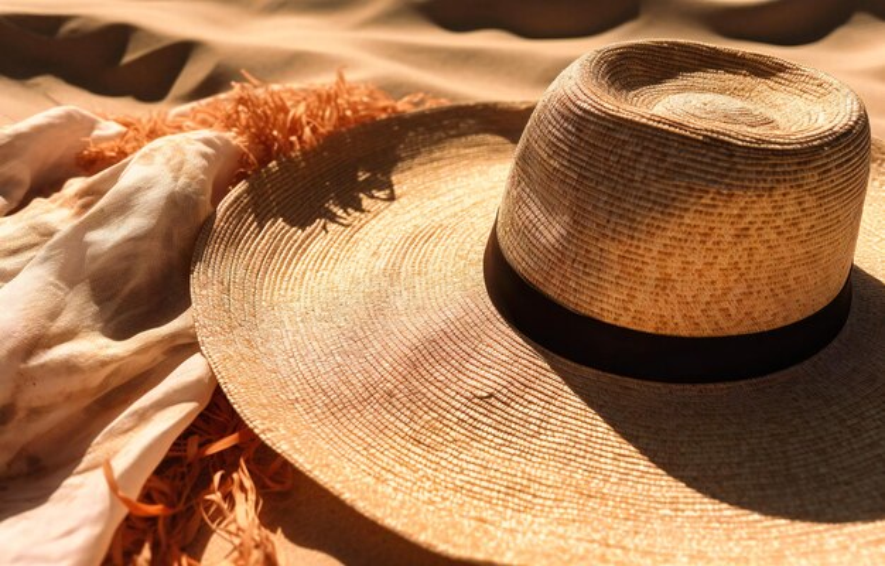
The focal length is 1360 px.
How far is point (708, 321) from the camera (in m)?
0.653
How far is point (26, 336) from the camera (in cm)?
70.0
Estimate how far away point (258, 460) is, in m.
0.706
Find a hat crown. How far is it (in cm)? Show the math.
Location: (689, 188)
Endpoints: (502, 203), (867, 180)
Apparent size = sqrt((867 - 502)**2 + (203 - 180)**2) = 366 px
True size ~ 17.5 cm
Distance = focal length * true size / apparent size = 1360 * 17.5 / 366 = 65.0 cm
